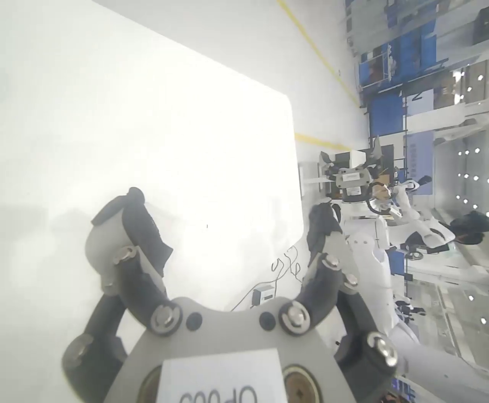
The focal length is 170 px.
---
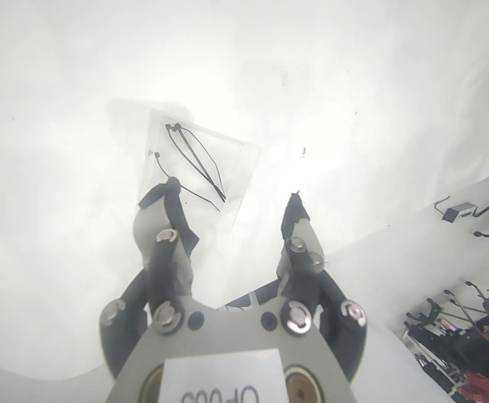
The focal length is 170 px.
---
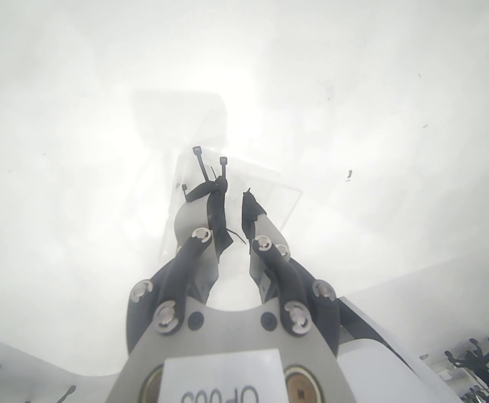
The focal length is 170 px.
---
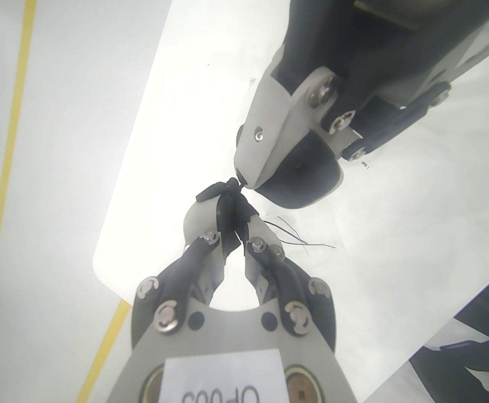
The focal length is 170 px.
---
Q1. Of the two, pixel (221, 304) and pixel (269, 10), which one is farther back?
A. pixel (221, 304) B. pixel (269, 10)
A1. A. pixel (221, 304)

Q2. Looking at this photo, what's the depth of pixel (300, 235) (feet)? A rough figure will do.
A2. 1 foot

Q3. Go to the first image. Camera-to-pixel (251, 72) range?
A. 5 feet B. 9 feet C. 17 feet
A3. A. 5 feet

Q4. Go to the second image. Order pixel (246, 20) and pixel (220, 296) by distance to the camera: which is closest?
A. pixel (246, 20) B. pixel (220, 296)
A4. A. pixel (246, 20)

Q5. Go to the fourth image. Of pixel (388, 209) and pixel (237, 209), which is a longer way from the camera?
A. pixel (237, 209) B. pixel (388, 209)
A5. B. pixel (388, 209)

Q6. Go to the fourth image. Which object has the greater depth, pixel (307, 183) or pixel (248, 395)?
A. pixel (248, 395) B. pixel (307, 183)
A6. B. pixel (307, 183)

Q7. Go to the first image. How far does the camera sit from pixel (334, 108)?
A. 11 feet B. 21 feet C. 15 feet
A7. A. 11 feet

